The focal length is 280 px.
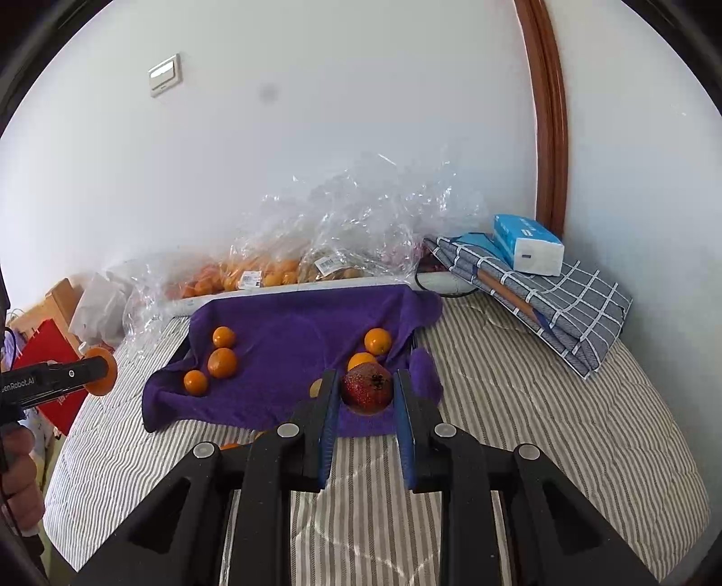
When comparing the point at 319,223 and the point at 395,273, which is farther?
the point at 319,223

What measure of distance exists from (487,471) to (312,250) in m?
0.466

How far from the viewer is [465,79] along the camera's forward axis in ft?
1.270

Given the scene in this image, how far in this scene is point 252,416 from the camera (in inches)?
9.60

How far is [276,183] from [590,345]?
58.1cm

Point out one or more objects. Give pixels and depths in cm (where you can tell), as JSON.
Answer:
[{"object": "tissue pack", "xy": [525, 243], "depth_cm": 35.7}, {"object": "dark red pomegranate", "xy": [367, 387], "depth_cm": 10.9}, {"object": "red bag", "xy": [49, 342]}, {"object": "folded checked cloth", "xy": [555, 297]}]

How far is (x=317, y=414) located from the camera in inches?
3.32

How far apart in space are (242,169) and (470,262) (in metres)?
0.466

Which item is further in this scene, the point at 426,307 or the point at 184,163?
the point at 184,163

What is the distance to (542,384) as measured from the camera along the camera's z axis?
258 mm

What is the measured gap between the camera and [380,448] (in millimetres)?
233

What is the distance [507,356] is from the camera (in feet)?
0.986

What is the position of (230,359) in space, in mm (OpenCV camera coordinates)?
(-171, 68, 317)

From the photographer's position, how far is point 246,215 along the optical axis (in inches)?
20.18

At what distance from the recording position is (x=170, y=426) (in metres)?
0.262

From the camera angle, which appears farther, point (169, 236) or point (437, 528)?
point (169, 236)

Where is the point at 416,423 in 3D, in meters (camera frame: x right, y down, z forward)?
(0.016, 0.037, 0.080)

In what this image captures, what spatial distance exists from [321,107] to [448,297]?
0.418 meters
